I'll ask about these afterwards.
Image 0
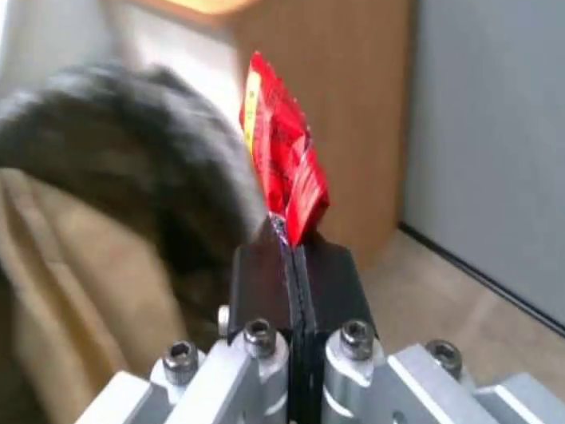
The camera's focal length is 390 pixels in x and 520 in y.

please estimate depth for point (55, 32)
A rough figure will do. 0.62 metres
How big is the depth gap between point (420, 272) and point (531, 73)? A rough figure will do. 0.23 metres
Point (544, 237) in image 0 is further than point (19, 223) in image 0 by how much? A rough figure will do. 0.36 metres
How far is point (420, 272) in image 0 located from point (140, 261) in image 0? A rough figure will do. 0.60 metres
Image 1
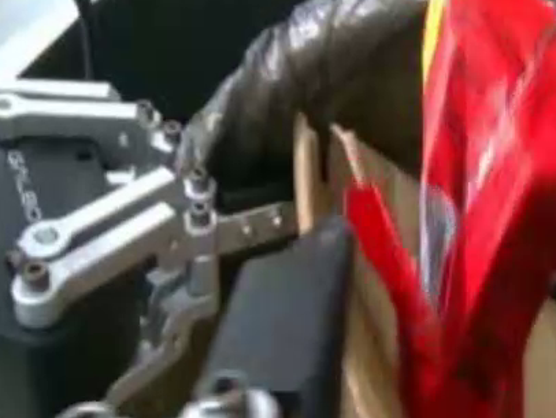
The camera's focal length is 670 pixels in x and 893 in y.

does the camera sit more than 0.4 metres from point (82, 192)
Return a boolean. false
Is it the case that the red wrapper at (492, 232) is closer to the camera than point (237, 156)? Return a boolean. true
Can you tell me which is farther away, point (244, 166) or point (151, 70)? point (151, 70)
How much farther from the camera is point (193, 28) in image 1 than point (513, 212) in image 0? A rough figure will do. 0.10 metres
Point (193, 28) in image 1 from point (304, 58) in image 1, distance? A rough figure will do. 0.54 metres
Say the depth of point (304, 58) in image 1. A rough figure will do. 0.19 metres
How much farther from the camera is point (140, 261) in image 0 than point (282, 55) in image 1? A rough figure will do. 0.08 metres
